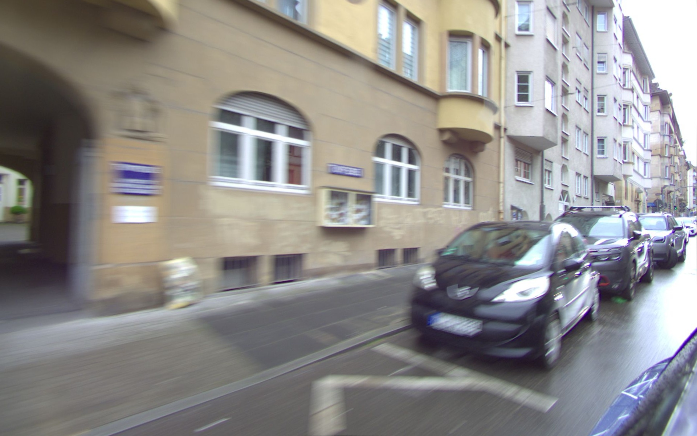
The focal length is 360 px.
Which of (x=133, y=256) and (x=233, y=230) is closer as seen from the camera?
(x=133, y=256)

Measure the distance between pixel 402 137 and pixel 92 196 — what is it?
23.0 feet

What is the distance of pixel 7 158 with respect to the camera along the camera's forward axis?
43.5 feet

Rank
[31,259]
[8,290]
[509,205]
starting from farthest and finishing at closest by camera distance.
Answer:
[509,205] → [31,259] → [8,290]

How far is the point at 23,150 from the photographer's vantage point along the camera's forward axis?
13.6 metres

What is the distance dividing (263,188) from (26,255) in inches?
276

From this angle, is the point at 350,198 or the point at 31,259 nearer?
the point at 350,198

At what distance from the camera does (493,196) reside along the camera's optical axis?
13.1 metres

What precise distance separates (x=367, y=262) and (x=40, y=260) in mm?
7946

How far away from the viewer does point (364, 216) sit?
8309mm

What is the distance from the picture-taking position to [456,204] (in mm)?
11514

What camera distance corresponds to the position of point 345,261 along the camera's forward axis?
25.9 feet

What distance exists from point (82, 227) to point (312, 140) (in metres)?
4.19

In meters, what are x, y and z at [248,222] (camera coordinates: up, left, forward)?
(-0.14, 1.66, 6.29)

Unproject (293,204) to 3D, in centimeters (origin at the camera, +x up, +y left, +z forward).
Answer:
(17, 98, 695)

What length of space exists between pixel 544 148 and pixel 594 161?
32.8 feet

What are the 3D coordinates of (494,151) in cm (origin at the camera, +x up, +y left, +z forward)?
(220, -553, 1323)

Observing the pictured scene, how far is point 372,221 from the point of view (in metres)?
8.36

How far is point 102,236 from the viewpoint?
466 cm

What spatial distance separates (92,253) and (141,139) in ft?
5.42

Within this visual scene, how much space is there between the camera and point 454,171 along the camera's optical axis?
12.1 metres

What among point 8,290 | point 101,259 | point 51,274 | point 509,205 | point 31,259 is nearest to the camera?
point 101,259
